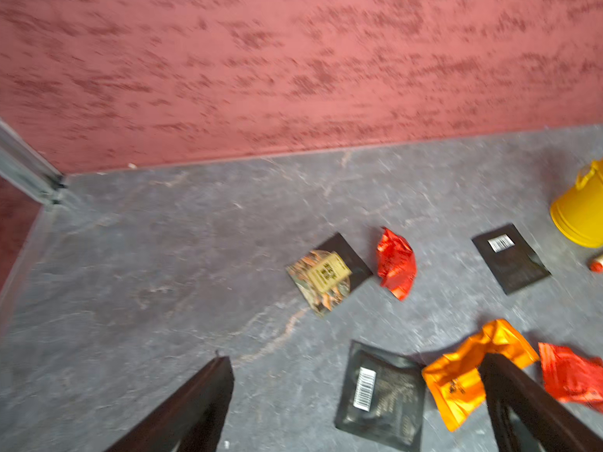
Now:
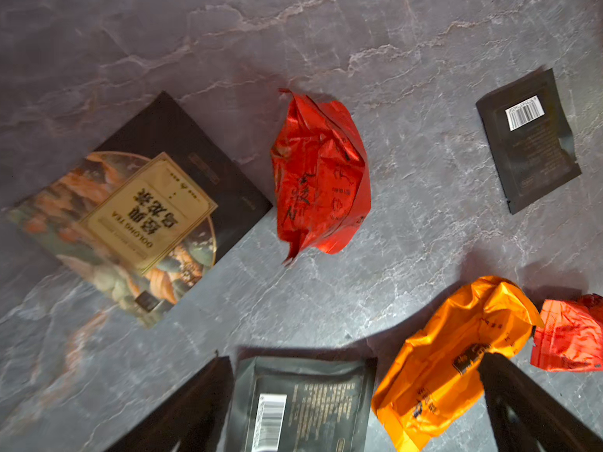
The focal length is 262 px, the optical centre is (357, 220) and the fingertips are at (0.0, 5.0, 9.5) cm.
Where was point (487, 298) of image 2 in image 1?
[493, 334]
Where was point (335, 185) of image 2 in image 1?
[401, 261]
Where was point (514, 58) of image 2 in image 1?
[489, 220]
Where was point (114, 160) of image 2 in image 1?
[319, 253]
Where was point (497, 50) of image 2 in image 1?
[478, 217]
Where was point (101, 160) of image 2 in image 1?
[315, 253]
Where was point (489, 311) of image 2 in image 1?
[497, 344]
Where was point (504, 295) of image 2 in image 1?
[503, 330]
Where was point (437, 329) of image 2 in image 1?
[463, 353]
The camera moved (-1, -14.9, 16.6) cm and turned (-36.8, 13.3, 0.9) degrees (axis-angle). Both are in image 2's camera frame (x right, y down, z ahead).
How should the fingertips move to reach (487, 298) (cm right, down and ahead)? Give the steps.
Match in image 1: (493, 334)
Lens distortion: small
With the camera's turn undone = (493, 334) rotated by (36.8, -13.3, -0.9) degrees = (417, 154)
Shift in y = 154 − 298 = -144 px
Pixels from centre = 154 − 220 = -66 px
Depth = (focal length × move down − pixels from centre × move ahead) / shift = (262 × (-14.9) − (-66) × 16.6) / (-144) = (-3903.8 − (-1095.6)) / (-144) = -2808.2 / (-144) = 19.5 cm
Right of the camera ≈ 9.8 cm
Down from the camera ≈ 5.5 cm
Offset = (right, down, depth) − fingertips = (9.8, 5.5, 19.5) − (0.0, 5.0, 9.5) = (9.8, 0.5, 10.0) cm
Between the fingers? no
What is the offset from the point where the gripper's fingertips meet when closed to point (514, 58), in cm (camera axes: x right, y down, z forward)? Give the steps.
Match in image 1: (489, 220)
Lens distortion: small
With the camera's turn undone = (489, 220) rotated by (36.8, -13.3, -0.9) degrees = (438, 31)
Shift in x = 438 − 514 = -76 px
Pixels from centre = 438 − 357 = 81 px
Depth = (focal length × move right − pixels from centre × move ahead) / shift = (262 × (-1) − 81 × 16.6) / (-76) = (-262 − 1344.6) / (-76) = -1606.6 / (-76) = 21.1 cm
Right of the camera ≈ 12.8 cm
Down from the camera ≈ -12.3 cm
Offset = (right, down, depth) − fingertips = (12.8, -12.3, 21.1) − (0.0, 5.0, 9.5) = (12.8, -17.3, 11.6) cm
Between the fingers? no
